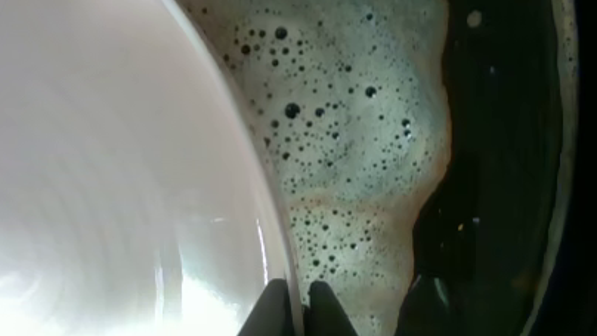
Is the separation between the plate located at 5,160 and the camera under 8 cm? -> no
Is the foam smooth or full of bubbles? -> Full of bubbles
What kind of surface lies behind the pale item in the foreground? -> A dark surface partly covered in foam
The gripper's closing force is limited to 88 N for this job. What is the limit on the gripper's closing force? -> The closing force is limited to 88 N.
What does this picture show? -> A shiny white curved object, like a plate, is seen close up between dark gripper tips, beside bubbly foam on a dark, wet-looking surface.
